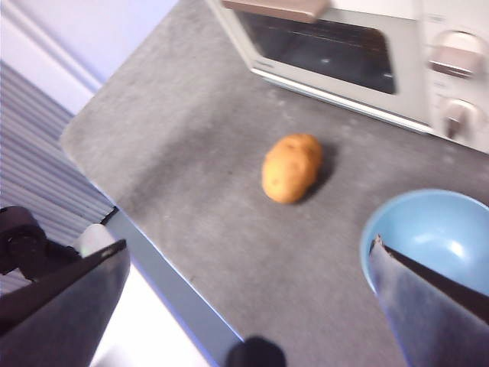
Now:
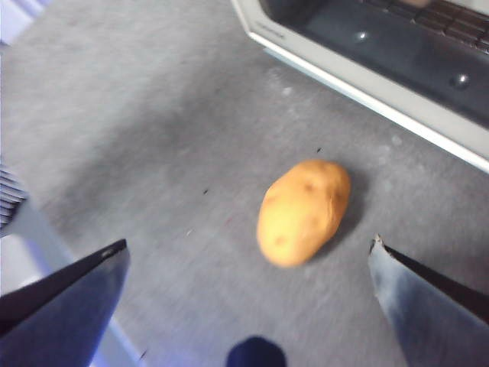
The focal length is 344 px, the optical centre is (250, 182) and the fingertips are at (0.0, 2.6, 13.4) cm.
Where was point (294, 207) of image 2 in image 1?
[282, 159]
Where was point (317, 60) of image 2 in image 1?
[298, 78]
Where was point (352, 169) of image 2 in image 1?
[326, 143]
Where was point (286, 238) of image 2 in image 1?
[279, 179]
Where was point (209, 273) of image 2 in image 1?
[234, 222]
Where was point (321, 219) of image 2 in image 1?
[300, 164]
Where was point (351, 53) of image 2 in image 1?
[317, 69]
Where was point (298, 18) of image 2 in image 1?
[284, 56]
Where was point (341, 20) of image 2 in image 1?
[313, 53]
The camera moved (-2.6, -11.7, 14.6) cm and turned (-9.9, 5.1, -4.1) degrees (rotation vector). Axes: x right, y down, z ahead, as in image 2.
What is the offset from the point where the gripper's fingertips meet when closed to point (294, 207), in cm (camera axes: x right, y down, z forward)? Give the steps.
Match in image 1: (282, 159)
Lens distortion: small
Without the rotation = (282, 159) rotated by (9.9, -5.1, 4.1) degrees = (255, 100)
Parallax in y = 100 - 207 = -107 px
Pixels from centre = 100 - 182 = -82 px
Depth = (focal length × move down - pixels from centre × move ahead) / parallax = (344 × (-11.7) - (-82) × 14.6) / (-107) = (-4024.8 - (-1197.2)) / (-107) = -2827.6 / (-107) = 26.4 cm
Right of the camera = (x - centre x) × depth / focal length = (294 - 250) × 26.4 / 344 = 3.4 cm
Down from the camera = (y - centre y) × depth / focal length = (207 - 182) × 26.4 / 344 = 1.9 cm
Offset = (right, down, depth) - fingertips = (3.4, 1.9, 26.4) - (0.0, 2.6, 13.4) = (3.4, -0.7, 13.0) cm
If I closed now, would that point be between the fingertips? no
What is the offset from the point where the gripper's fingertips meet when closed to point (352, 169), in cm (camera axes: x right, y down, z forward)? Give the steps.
Match in image 1: (326, 143)
Lens distortion: small
Without the rotation = (326, 143) rotated by (9.9, -5.1, 4.1) degrees = (301, 87)
Parallax in y = 87 - 169 = -82 px
Pixels from centre = 87 - 182 = -95 px
Depth = (focal length × move down - pixels from centre × move ahead) / parallax = (344 × (-11.7) - (-95) × 14.6) / (-82) = (-4024.8 - (-1387)) / (-82) = -2637.8 / (-82) = 32.2 cm
Right of the camera = (x - centre x) × depth / focal length = (352 - 250) × 32.2 / 344 = 9.5 cm
Down from the camera = (y - centre y) × depth / focal length = (169 - 182) × 32.2 / 344 = -1.2 cm
Offset = (right, down, depth) - fingertips = (9.5, -1.2, 32.2) - (0.0, 2.6, 13.4) = (9.5, -3.8, 18.8) cm
If I closed now, would that point be between the fingertips? no
